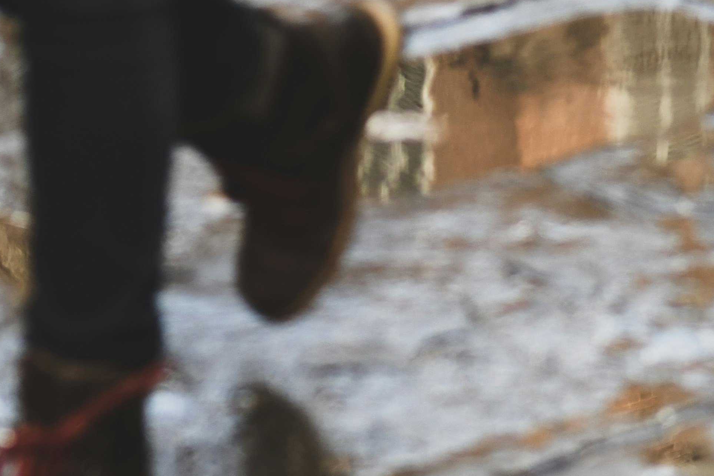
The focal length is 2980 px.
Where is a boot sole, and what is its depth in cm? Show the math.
Position in the image: (351, 155)
Endpoints: (297, 314), (395, 13)
Span in pixels = √((395 − 297)² + (314 − 13)²) = 317 px
True span ≈ 26.2 cm
Depth = focal length × true span / span in pixels = 2980 × 26.2 / 317 = 246.3 cm
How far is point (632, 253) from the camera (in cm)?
264.8
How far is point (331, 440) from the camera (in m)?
2.36
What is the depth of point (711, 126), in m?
2.92
